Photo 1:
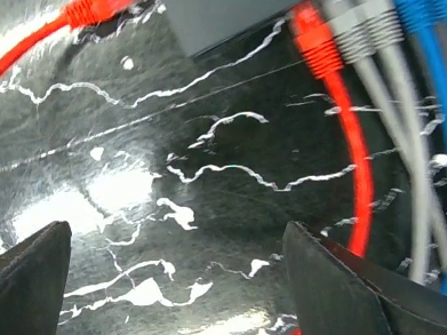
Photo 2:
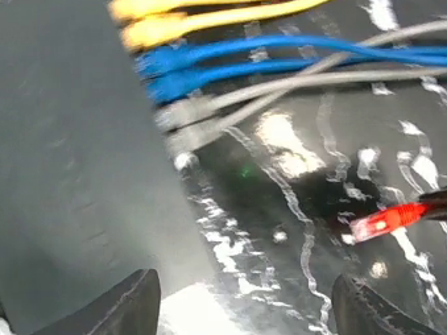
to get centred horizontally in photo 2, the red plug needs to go left.
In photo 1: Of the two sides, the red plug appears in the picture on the left.
